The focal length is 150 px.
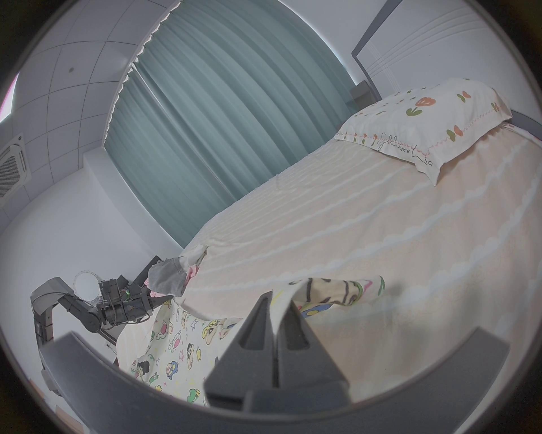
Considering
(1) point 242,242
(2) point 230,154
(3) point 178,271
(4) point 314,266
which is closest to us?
(4) point 314,266

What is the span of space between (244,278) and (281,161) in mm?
1257

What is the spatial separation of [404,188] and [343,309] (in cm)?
21.9

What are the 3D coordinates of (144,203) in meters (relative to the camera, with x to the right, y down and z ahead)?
(-2.189, -0.251, 2.028)

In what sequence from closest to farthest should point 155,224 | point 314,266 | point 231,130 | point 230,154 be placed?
point 314,266 < point 231,130 < point 230,154 < point 155,224

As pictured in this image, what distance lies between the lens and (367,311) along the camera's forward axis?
115 millimetres

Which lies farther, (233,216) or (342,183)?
(233,216)

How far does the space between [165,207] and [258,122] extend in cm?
187.1

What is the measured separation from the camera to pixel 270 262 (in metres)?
0.29

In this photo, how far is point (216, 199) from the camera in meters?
1.74

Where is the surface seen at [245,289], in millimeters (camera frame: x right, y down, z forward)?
(-50, 143, 271)

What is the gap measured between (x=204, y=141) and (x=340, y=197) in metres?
1.56

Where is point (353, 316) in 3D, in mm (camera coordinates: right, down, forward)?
(86, 102, 122)

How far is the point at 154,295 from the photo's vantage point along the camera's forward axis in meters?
0.53

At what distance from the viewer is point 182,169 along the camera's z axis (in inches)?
62.57

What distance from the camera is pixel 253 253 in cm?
37.1

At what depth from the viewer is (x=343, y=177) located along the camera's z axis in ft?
1.23

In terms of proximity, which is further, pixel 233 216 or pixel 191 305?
pixel 233 216

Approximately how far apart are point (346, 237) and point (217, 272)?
0.37 metres

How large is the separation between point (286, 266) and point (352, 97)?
1.43 m

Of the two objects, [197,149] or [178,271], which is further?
[197,149]

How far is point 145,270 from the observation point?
5.796 ft

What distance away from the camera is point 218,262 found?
0.47m
